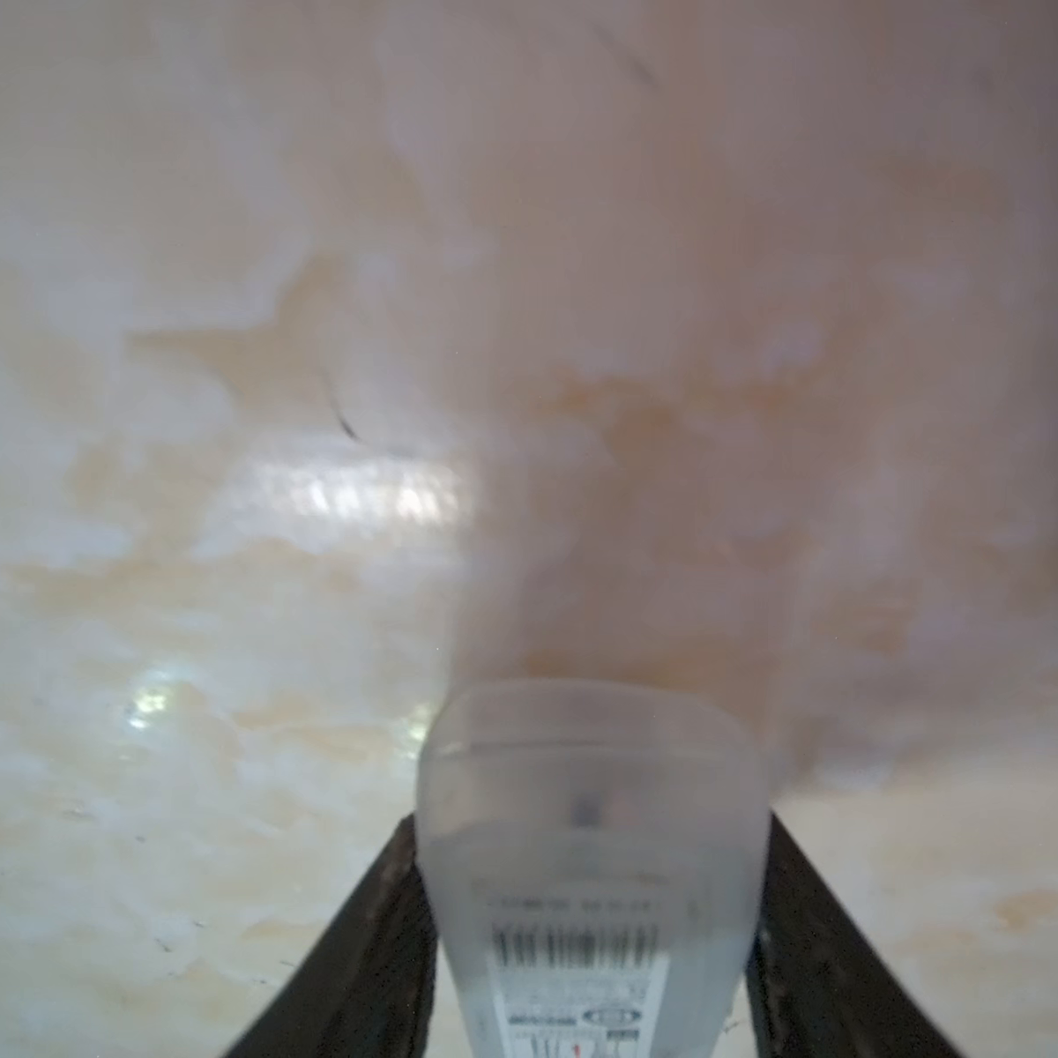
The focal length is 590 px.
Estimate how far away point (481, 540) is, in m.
0.079
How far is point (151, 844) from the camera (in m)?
0.119
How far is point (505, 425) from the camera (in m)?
0.071
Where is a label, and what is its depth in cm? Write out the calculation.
Position in the image: (580, 964)
Opposite edges: (490, 976), (666, 976)
Span in pixels = 666 − 490 = 176 px
Actual span ≈ 2.2 cm
Depth = focal length × actual span / span in pixels = 590 × 2.2 / 176 = 7.4 cm
